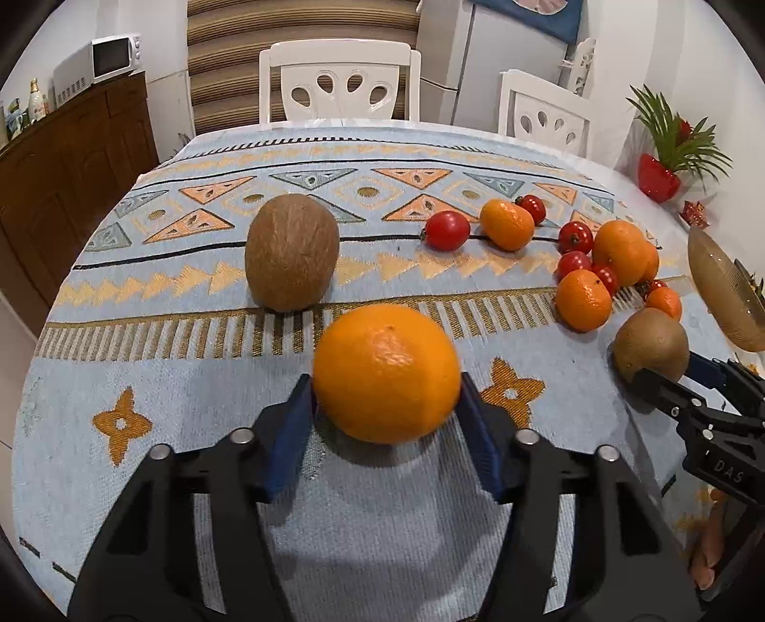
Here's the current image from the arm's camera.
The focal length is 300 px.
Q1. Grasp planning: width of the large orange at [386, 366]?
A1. about 5.3 cm

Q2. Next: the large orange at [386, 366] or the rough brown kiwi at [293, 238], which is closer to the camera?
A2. the large orange

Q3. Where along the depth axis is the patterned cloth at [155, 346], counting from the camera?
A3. about 12.6 cm

